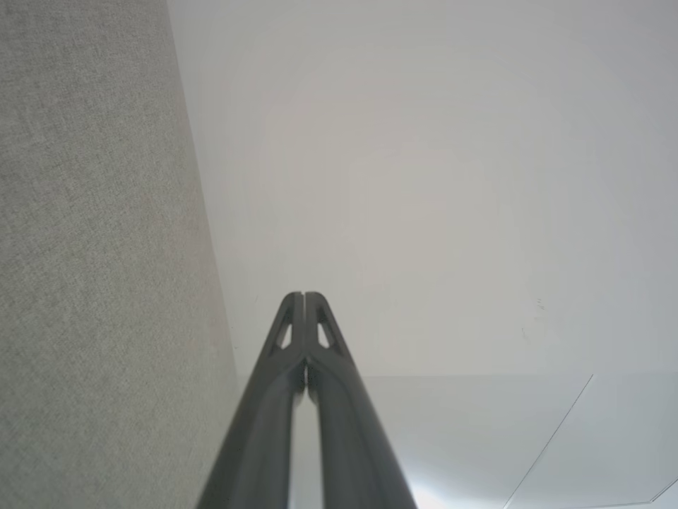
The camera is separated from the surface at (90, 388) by 197 millimetres.
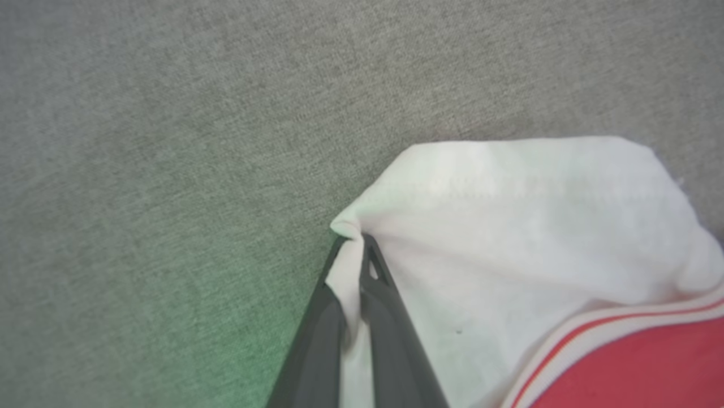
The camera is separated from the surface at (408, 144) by 99 millimetres.
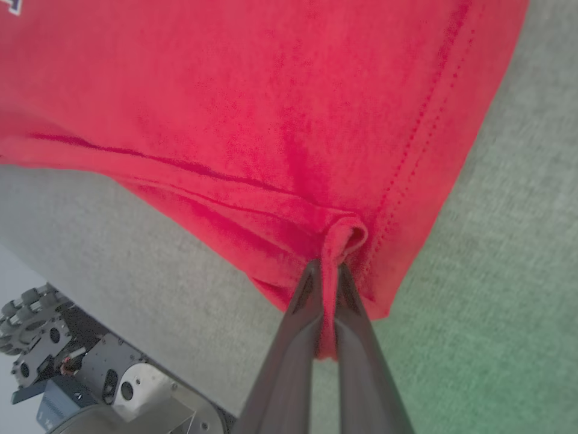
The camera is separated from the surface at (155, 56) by 119 millimetres.
